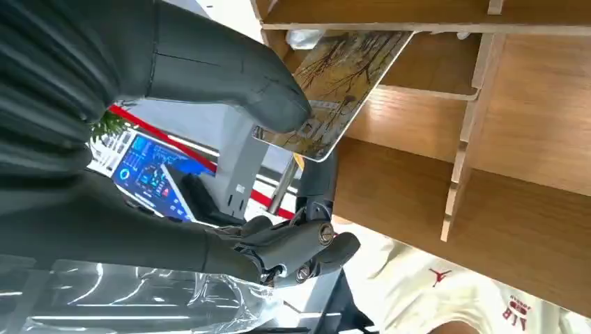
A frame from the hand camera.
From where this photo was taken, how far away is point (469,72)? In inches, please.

4.8 inches

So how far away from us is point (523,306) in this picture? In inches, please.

30.3 inches

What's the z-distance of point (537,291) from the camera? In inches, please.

6.6 inches

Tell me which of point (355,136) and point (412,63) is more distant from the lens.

Point (355,136)

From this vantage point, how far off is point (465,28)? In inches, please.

4.0 inches

